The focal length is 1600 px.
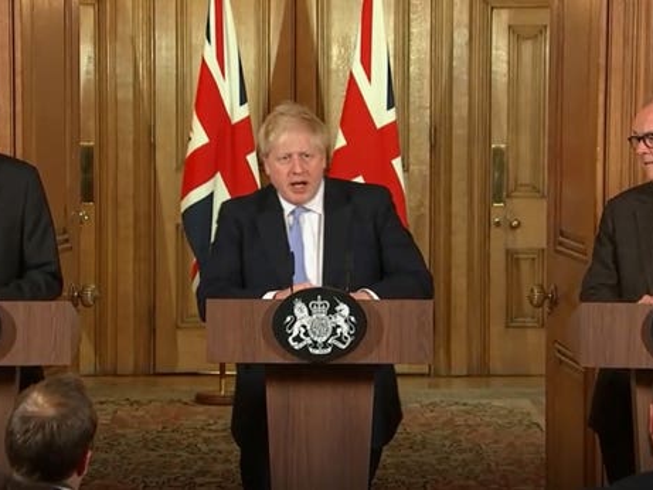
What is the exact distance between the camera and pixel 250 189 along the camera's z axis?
7.67 m

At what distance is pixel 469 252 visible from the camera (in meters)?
9.16

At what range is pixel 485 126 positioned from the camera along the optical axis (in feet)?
30.0

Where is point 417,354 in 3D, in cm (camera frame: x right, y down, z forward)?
(21, 26, 378)

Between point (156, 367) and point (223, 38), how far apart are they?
225cm

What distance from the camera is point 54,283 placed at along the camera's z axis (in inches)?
169

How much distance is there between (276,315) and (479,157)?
18.2ft

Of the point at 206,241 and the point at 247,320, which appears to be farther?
the point at 206,241

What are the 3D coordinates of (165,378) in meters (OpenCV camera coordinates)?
(-0.92, 0.76, 9.13)

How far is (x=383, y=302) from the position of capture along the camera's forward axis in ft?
12.5

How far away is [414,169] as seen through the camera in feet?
29.9

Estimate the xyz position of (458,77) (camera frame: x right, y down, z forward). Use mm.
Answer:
(745, -950, 9092)

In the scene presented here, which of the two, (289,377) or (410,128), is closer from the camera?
(289,377)

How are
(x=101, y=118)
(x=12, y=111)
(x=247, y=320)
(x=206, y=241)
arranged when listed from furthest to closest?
(x=101, y=118), (x=206, y=241), (x=12, y=111), (x=247, y=320)

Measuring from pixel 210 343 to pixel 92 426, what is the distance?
1026 millimetres

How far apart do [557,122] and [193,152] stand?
8.11ft

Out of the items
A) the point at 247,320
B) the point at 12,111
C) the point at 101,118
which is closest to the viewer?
the point at 247,320

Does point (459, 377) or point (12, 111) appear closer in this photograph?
point (12, 111)

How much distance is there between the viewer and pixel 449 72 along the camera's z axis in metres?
9.08

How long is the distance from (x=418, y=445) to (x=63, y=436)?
4816 millimetres

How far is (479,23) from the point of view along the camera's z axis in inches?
358

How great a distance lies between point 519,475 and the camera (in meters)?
6.76

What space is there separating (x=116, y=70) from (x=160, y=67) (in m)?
0.25
